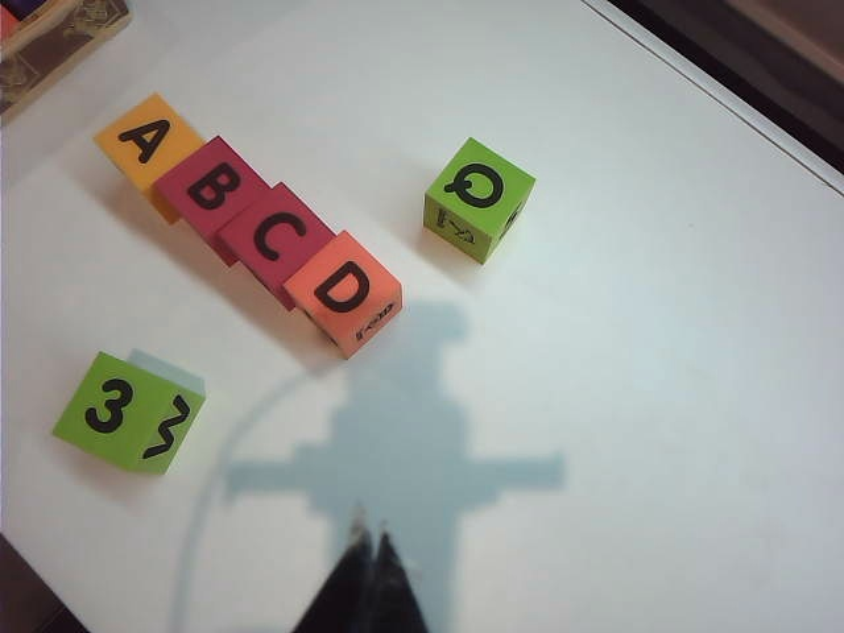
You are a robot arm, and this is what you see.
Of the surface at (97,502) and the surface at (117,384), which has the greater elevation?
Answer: surface at (117,384)
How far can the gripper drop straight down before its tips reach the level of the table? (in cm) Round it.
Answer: 29
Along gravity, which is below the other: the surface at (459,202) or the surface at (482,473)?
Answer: surface at (482,473)
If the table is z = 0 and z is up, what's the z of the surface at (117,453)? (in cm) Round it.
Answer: 5
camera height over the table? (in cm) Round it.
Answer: 39
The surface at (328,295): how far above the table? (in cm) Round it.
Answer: 5
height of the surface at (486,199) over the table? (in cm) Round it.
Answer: 5
